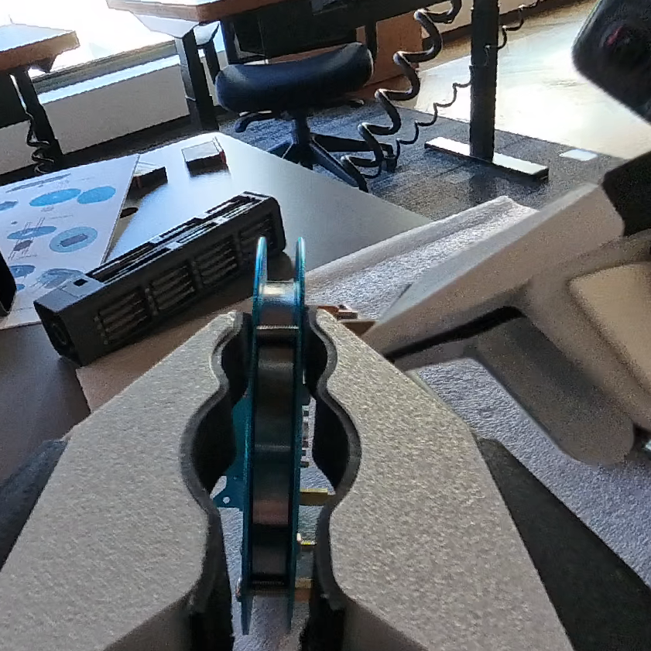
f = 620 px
Query: I'm checking: the blue metal disc at x=273, y=404 further than 30 cm from the camera? Answer in JSON.
Result: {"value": false}
Query: What's the distance to the black vented case at x=173, y=275 from the camera position in centimetres? Answer in JSON.
Result: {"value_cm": 38.1}
Query: please estimate depth for the printed sheet at x=52, y=211
Use centimetres. Answer in JSON.
Result: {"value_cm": 55.9}
Query: Tell me how far into the scene point x=429, y=340 sits, measured from the camera. Use centimetres. Answer in JSON.
Result: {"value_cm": 16.0}
